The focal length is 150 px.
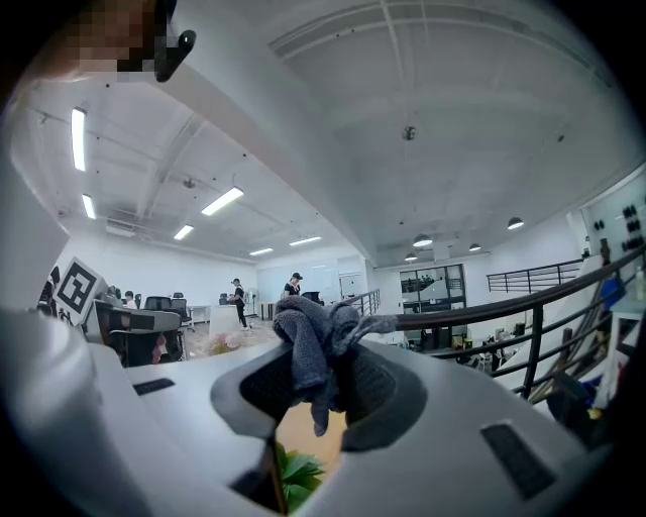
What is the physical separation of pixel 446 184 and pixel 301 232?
471.4 cm

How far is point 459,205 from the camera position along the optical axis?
141.28 inches

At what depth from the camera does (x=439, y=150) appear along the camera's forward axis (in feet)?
6.72

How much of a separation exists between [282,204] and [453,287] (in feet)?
23.88

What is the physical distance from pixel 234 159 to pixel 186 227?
209.3 centimetres

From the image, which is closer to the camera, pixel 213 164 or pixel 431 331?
pixel 213 164

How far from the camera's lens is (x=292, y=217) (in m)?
4.65

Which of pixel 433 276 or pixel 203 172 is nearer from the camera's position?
pixel 203 172

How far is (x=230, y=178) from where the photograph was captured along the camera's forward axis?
8.817 feet

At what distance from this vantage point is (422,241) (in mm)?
3336

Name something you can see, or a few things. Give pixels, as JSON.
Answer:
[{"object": "cloth", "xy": [316, 344]}]

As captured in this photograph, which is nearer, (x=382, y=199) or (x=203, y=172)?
(x=203, y=172)

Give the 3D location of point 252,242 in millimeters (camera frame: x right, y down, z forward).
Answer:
(-2959, -796, 6098)

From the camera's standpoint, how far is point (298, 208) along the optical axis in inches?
164.87

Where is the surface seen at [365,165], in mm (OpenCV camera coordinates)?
(838, -1875, 2609)

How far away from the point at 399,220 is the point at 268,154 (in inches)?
188.09

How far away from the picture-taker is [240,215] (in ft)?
13.46

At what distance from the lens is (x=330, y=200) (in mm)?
1646
